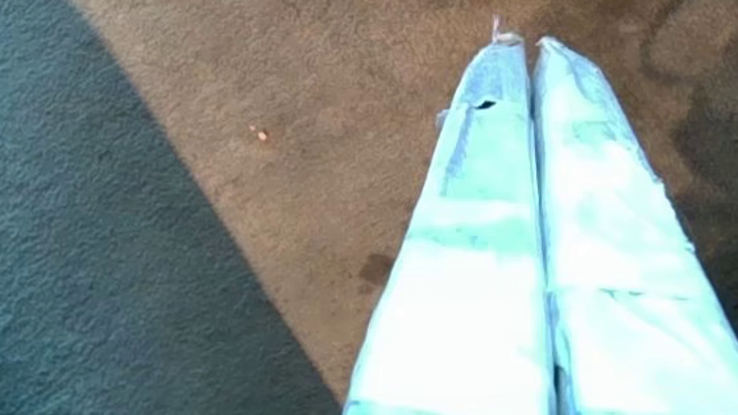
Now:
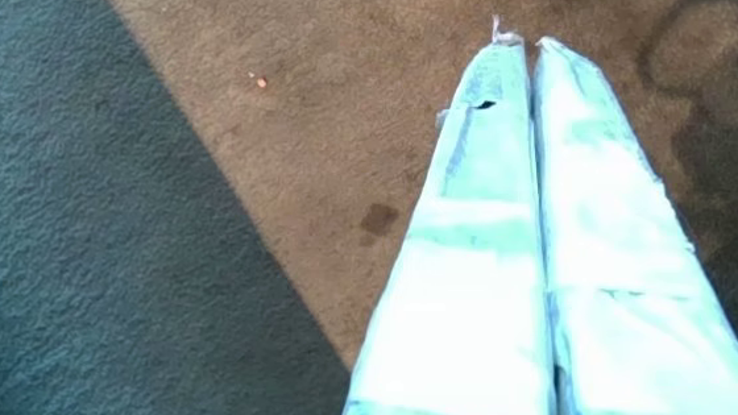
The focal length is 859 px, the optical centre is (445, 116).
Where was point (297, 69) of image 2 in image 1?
[297, 122]
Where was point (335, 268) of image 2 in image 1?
[333, 316]
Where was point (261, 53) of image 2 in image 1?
[262, 106]
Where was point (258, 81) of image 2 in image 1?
[259, 133]
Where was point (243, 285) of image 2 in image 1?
[243, 332]
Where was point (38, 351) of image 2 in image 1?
[41, 395]
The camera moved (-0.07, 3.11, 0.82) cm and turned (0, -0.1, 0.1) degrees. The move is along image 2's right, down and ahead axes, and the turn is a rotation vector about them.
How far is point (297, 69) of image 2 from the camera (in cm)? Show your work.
Match in image 1: (297, 122)
Lens distortion: small
With the camera's turn undone = (297, 122) rotated by (0, 0.1, -0.1) degrees = (299, 122)
Parallax in y = 122 − 69 = 53 px
Pixels from centre = 122 − 116 = 6 px
Depth = (focal length × move down − pixels from centre × move ahead) ÷ parallax = (859 × 3.11 − 6 × 0.82) ÷ 53 = (2671.49 − 4.92) ÷ 53 = 2666.57 ÷ 53 = 50.3 cm
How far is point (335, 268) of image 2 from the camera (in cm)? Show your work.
Match in image 1: (333, 316)
Lens distortion: small
With the camera's turn undone = (333, 316) rotated by (0, 0.1, -0.1) degrees = (335, 316)
Parallax in y = 316 − 268 = 48 px
Pixels from centre = 316 − 116 = 200 px
Depth = (focal length × move down − pixels from centre × move ahead) ÷ parallax = (859 × 3.11 − 200 × 0.82) ÷ 48 = (2671.49 − 164) ÷ 48 = 2507.49 ÷ 48 = 52.2 cm
